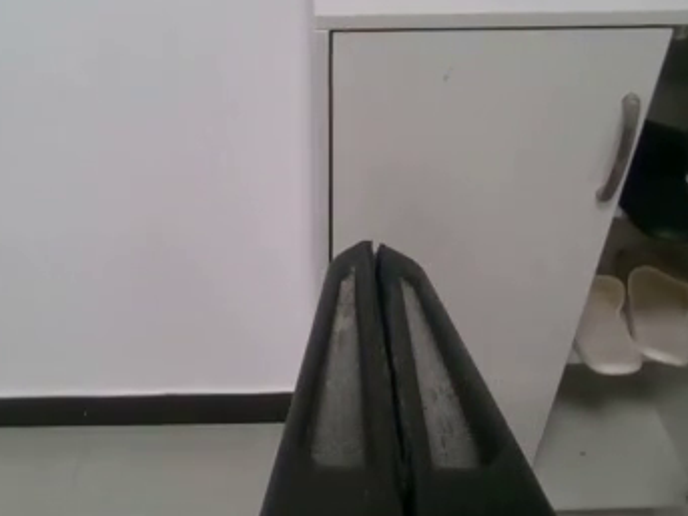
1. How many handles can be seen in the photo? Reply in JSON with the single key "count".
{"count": 1}
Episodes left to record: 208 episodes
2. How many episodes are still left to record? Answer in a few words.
208 episodes
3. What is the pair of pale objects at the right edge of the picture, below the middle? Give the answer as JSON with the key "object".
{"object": "slippers"}
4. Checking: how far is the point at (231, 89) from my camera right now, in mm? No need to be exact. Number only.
751
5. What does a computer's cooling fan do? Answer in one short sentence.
It moves air to carry heat away from the parts inside.
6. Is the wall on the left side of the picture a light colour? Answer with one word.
Yes
